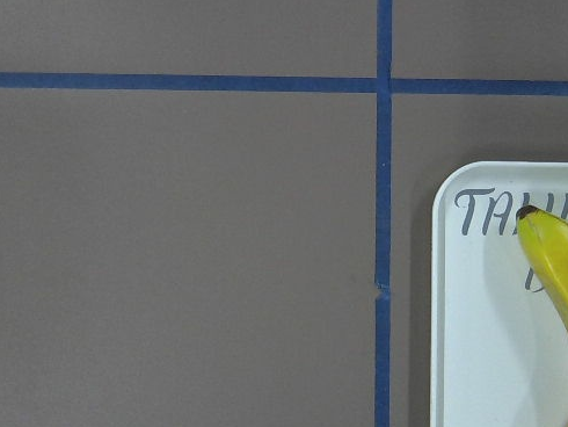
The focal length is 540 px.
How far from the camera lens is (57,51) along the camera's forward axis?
0.355 metres

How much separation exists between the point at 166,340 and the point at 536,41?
12.36 inches

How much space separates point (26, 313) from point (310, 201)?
198 mm

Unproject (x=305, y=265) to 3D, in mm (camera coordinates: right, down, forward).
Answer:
(14, 34, 355)

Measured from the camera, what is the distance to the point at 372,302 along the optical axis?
1.164ft

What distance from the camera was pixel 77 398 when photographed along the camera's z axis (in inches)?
14.16

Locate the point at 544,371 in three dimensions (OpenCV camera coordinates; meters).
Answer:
(0.174, 0.106, 0.353)

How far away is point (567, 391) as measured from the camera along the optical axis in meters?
0.354

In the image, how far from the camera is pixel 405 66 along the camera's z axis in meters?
0.351

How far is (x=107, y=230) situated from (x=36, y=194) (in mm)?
51

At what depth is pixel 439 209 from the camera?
1.126 ft

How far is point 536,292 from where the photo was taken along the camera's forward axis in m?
0.352

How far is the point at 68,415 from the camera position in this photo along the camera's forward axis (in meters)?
0.360

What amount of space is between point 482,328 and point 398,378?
0.213ft

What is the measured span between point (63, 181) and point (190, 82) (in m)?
0.104

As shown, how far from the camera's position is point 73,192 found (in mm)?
357

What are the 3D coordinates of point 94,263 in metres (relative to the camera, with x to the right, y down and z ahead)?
(-0.123, 0.033, 0.358)

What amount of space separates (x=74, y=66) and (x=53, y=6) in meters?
0.041
